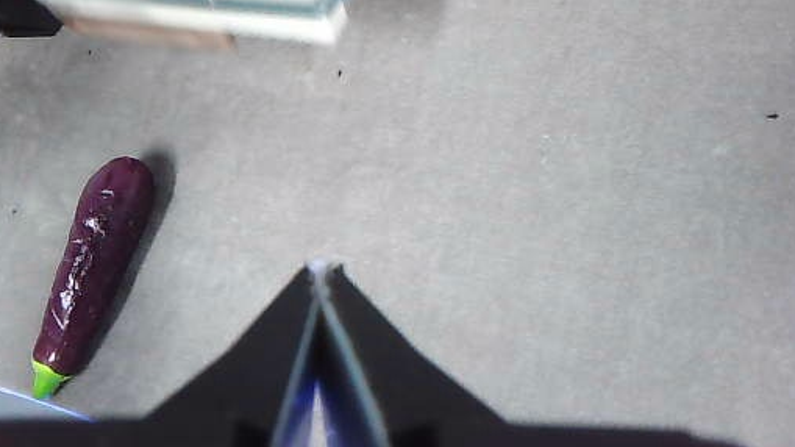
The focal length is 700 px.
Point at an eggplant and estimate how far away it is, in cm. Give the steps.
Location: (117, 196)
Opposite edges: (52, 393), (130, 158)
Span in pixels = sqrt((130 - 52)**2 + (393 - 158)**2) = 248 px
Actual span ~ 16.4 cm
Distance = focal length * actual span / span in pixels = 700 * 16.4 / 248 = 46.3 cm
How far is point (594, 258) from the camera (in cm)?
38.4
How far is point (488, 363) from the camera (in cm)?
38.9
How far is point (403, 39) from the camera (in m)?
0.46
